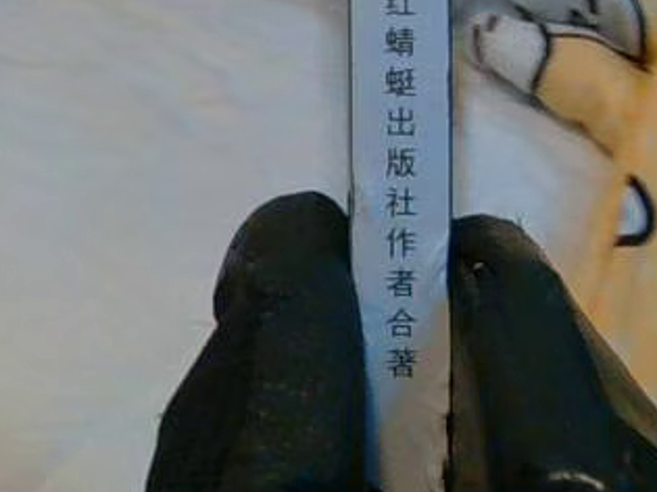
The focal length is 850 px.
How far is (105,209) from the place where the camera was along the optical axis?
39.4 centimetres

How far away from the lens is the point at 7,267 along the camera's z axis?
14.30 inches

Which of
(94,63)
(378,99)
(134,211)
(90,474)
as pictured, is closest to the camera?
(378,99)

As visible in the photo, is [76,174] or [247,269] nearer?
[247,269]

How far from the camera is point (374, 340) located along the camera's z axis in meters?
0.08

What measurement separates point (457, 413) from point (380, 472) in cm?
1.1

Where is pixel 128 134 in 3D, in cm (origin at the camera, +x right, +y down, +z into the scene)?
(-10.4, -5.8, 43.9)

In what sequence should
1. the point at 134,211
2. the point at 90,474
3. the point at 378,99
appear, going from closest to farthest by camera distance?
the point at 378,99, the point at 90,474, the point at 134,211

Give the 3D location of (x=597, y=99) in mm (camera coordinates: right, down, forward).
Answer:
(136, -74, 430)

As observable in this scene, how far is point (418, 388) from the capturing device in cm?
8.2

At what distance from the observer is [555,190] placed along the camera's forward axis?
41.4 cm

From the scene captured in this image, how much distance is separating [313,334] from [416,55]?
0.090 ft

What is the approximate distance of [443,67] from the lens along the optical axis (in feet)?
0.26

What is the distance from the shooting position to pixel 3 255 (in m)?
0.37

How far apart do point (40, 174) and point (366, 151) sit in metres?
0.36

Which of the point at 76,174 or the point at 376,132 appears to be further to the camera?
the point at 76,174

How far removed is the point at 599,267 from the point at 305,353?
11.87 inches

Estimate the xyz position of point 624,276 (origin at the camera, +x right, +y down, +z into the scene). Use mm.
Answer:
(119, 12, 346)

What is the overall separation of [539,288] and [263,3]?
50.7cm

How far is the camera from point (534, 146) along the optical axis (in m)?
0.44

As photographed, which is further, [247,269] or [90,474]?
[90,474]

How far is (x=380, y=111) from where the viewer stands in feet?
0.26

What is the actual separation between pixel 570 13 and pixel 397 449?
0.43 metres
